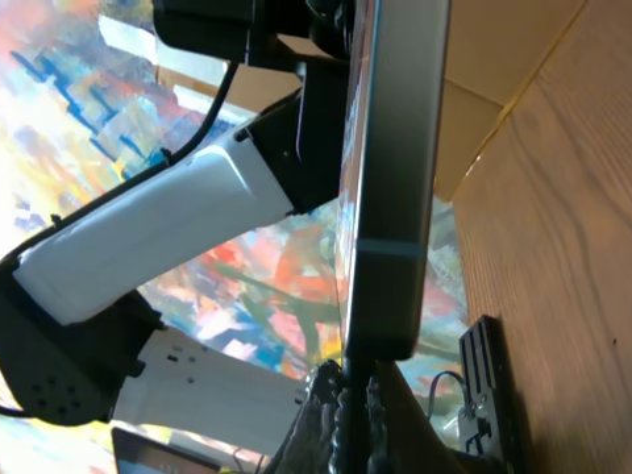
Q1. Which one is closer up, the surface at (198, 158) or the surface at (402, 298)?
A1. surface at (402, 298)

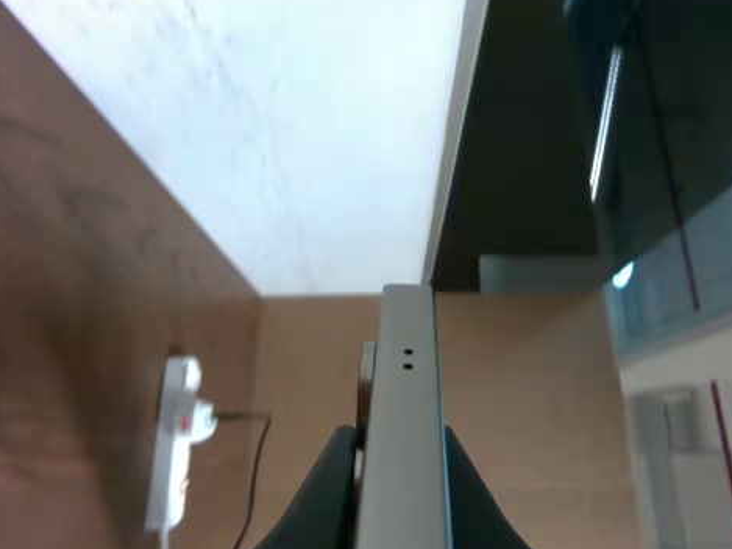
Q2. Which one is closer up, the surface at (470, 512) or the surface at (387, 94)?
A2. surface at (470, 512)

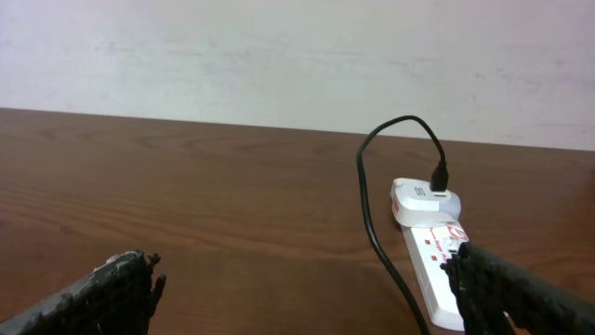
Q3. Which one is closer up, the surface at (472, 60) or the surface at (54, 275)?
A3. surface at (54, 275)

